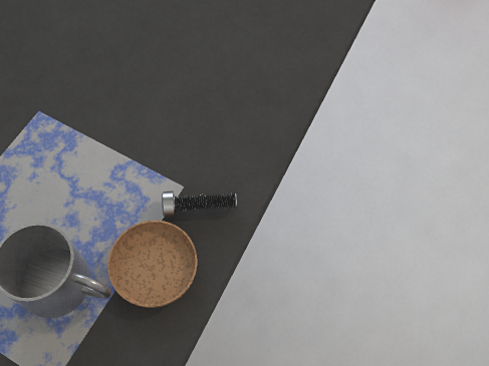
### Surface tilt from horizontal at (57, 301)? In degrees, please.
90 degrees

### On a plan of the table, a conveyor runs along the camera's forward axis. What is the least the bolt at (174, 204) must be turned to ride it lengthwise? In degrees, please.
81 degrees

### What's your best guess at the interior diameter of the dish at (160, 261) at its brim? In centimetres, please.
9.6 centimeters

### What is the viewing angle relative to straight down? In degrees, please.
26 degrees

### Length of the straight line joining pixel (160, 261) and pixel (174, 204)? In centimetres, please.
6.8 centimeters

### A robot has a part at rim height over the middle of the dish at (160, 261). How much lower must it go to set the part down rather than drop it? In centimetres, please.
1.5 centimeters

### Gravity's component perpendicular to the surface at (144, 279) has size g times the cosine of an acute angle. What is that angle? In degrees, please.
0 degrees

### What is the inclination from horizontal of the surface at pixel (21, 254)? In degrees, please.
90 degrees

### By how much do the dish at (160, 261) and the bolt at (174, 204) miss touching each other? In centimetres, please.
0.8 centimeters

